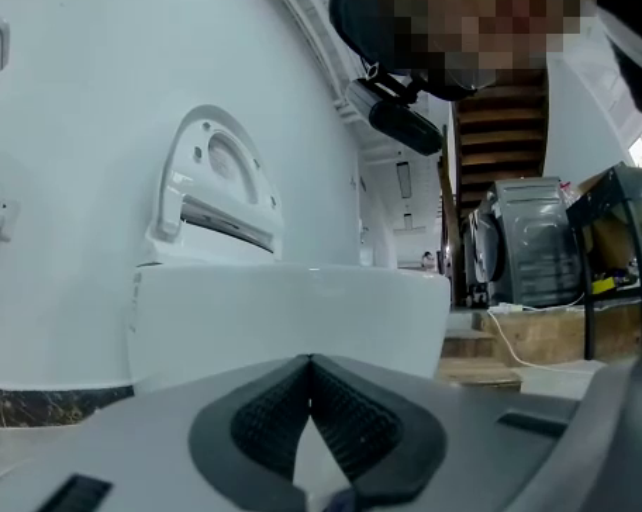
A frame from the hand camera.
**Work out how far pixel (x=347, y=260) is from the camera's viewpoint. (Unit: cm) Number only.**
208.2

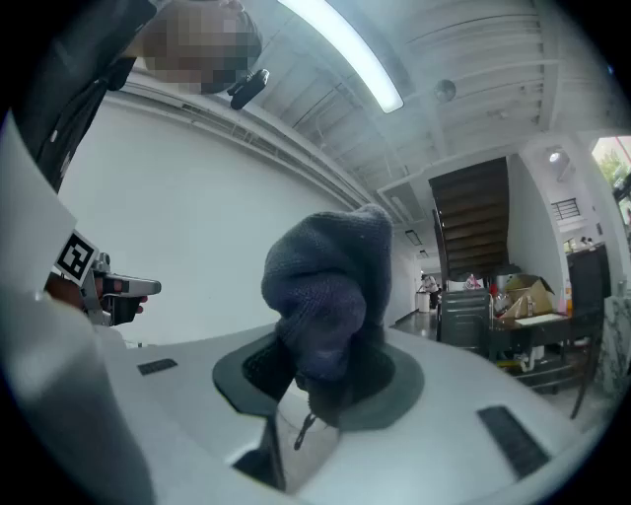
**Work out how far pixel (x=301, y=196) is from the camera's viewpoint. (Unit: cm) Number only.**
180.0

